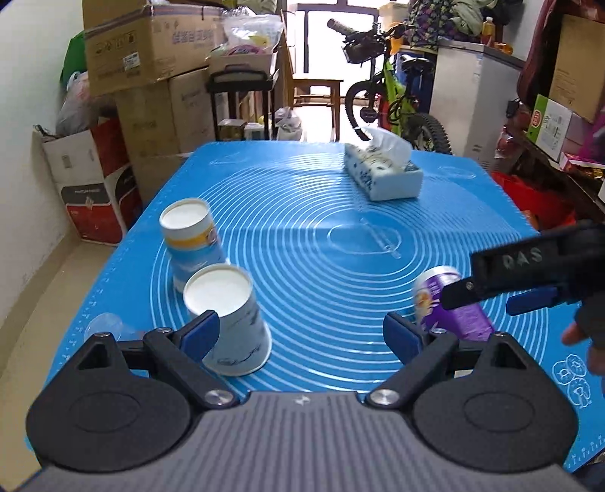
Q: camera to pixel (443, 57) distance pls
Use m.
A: 1.299 metres.
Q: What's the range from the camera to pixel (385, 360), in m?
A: 0.227 metres.
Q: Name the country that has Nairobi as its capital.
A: Nairobi is the capital of Kenya.
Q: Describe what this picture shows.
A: A black gripper with blue pads faces a blue mat holding some cylindrical containers and a tissue box, in a cluttered room with cardboard boxes and a green bicycle behind.
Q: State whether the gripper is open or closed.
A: Open
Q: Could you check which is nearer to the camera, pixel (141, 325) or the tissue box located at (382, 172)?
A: Pixel (141, 325).
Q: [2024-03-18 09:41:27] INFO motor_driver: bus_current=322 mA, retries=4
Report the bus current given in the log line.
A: 322 mA
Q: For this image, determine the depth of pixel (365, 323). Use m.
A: 0.258 metres.
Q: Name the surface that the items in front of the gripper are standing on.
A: A blue mat with white circular lines
